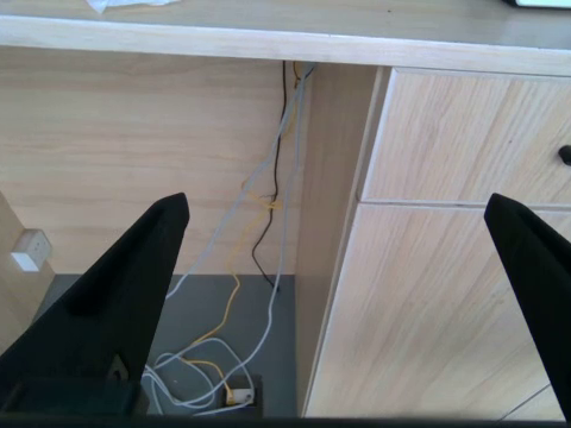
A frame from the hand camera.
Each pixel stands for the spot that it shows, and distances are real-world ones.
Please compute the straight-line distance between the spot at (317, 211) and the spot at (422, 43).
~0.404 m.

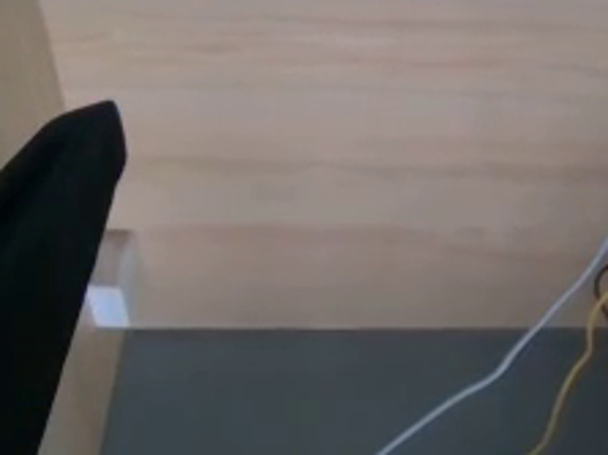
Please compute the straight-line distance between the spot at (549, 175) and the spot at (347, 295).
~0.313 m.

